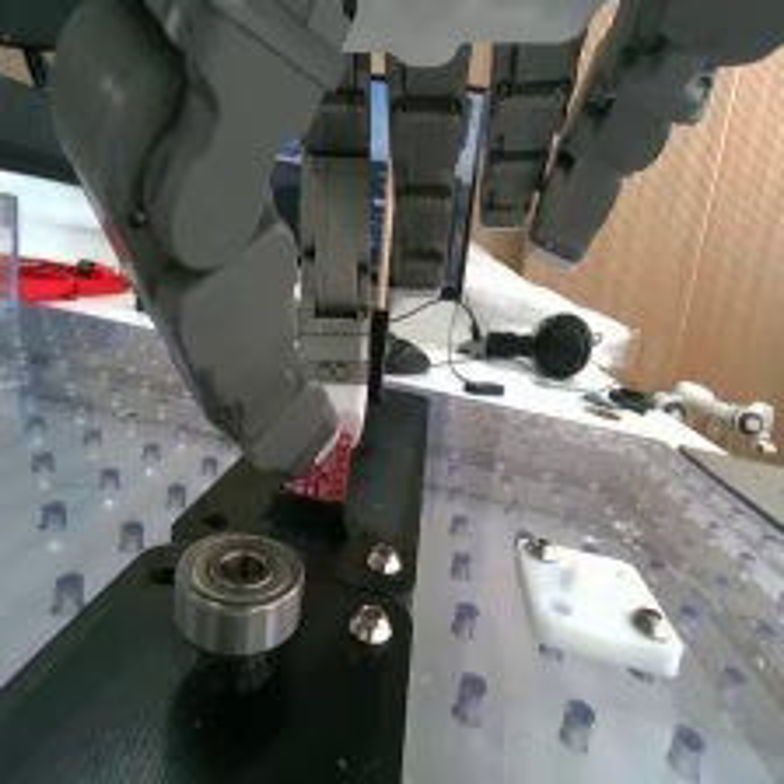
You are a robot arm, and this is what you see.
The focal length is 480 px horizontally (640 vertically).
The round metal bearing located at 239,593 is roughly 2 cm across.
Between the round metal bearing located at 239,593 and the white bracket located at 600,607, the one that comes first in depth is the round metal bearing.
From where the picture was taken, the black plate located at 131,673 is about 9 cm away.
